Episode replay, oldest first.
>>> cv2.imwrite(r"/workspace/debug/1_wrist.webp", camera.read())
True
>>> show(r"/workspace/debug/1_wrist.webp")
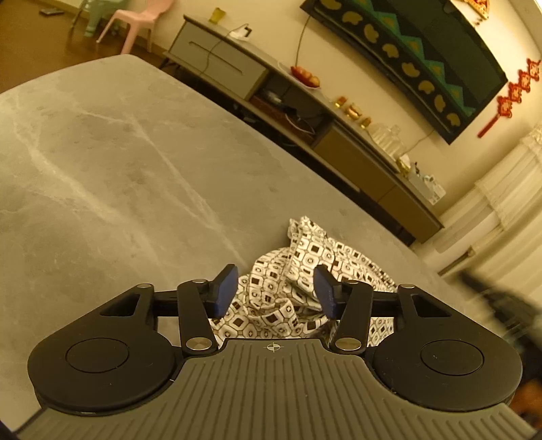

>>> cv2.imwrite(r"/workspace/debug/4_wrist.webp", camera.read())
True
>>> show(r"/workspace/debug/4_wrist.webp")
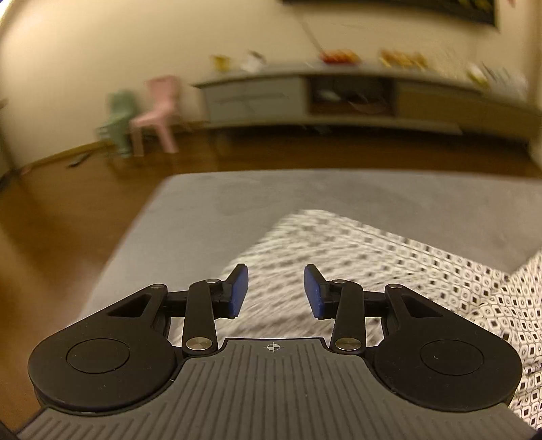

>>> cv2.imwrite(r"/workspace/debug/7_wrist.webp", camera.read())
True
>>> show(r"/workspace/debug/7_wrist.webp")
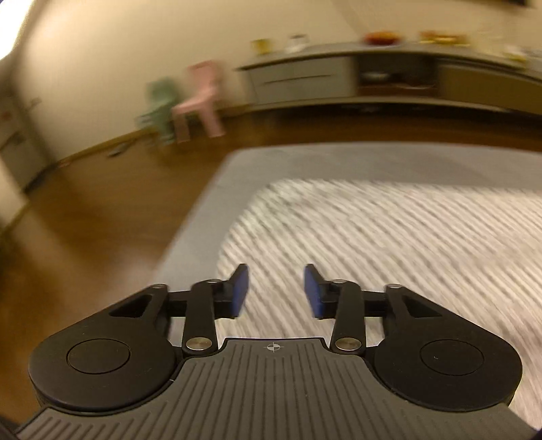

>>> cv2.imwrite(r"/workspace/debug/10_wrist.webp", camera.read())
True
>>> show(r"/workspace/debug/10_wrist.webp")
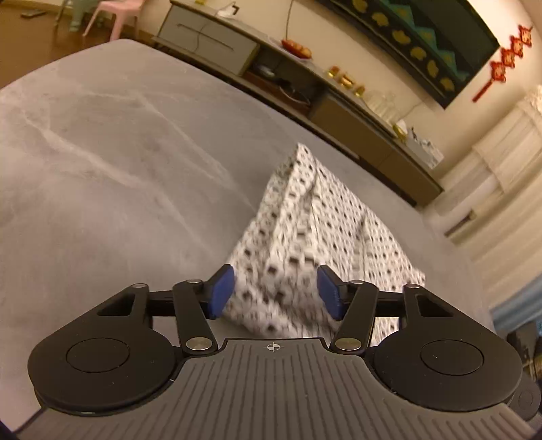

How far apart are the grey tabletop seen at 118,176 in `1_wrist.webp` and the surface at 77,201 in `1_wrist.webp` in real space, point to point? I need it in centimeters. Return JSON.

{"answer_cm": 5.7}

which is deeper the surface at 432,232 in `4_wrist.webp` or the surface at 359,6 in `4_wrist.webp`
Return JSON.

{"answer": "surface at 359,6 in `4_wrist.webp`"}

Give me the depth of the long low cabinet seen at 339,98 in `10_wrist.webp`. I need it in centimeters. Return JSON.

{"answer_cm": 146.3}

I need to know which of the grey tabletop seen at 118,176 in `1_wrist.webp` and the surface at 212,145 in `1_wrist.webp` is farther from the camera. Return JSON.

{"answer": "surface at 212,145 in `1_wrist.webp`"}

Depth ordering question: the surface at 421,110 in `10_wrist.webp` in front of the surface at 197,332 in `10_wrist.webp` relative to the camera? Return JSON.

{"answer": false}

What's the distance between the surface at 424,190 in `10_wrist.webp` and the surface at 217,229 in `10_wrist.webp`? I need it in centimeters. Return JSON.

{"answer_cm": 201.2}

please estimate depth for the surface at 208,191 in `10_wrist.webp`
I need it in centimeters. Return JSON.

{"answer_cm": 24.0}

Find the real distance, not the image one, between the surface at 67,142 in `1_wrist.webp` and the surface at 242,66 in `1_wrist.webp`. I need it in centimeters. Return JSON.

{"answer_cm": 136.3}

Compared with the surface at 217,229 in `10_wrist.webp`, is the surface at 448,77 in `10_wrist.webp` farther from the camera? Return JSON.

{"answer": true}

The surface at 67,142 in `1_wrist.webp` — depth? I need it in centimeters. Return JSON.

{"answer_cm": 19.8}

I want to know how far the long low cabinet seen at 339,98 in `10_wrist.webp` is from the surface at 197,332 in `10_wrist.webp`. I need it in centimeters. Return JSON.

{"answer_cm": 164.9}

